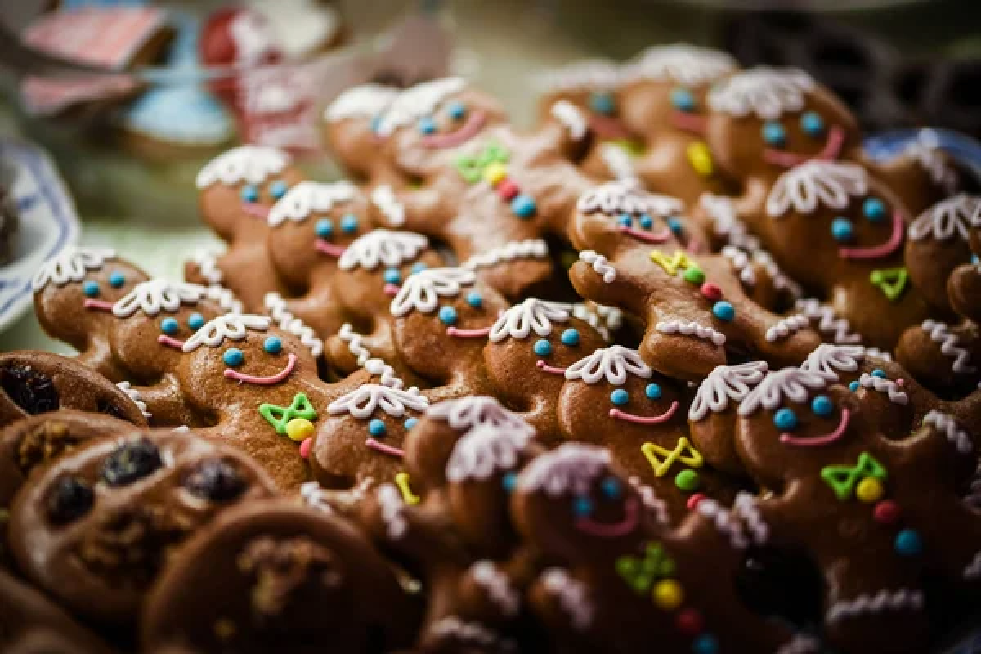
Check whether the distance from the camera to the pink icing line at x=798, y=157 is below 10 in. No
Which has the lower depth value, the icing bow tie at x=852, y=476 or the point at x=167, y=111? The icing bow tie at x=852, y=476
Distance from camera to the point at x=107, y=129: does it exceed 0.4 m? Yes
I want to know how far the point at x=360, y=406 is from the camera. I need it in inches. Approximately 14 in
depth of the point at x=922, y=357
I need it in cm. Approximately 40 cm
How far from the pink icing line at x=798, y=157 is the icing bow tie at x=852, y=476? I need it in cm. Approximately 14 cm
